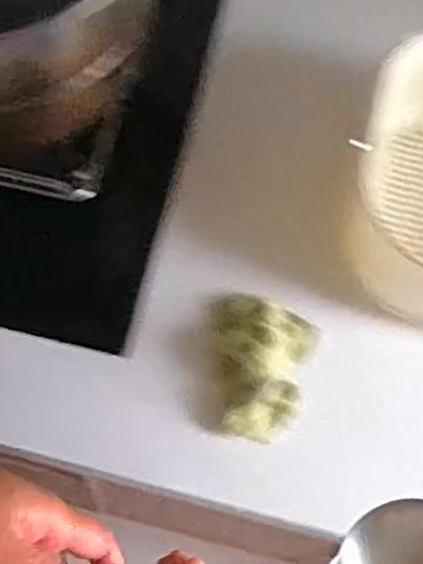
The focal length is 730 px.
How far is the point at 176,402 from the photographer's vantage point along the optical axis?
65.5 cm

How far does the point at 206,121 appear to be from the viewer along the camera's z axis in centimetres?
78.7

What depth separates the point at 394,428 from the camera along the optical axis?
2.318ft

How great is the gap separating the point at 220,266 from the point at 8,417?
0.837 feet

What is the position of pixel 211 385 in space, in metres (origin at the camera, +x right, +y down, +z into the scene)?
(-0.002, 0.092, 0.648)

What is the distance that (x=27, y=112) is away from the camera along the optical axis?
2.091 feet

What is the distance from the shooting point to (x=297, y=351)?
668 millimetres

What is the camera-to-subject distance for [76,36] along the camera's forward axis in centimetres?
54.8

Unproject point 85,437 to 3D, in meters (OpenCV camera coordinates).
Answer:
(-0.124, 0.152, 0.696)

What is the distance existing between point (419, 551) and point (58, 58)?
427 millimetres

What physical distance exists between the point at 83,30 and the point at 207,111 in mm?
257

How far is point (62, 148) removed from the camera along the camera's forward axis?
70.4 cm

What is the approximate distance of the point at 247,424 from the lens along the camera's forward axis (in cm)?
62.0

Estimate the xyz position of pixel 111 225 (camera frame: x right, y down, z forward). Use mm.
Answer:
(-131, -72, 940)

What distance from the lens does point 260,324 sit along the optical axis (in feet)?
2.122

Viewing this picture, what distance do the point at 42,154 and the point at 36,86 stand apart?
13.5cm

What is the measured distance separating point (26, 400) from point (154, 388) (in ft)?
0.408
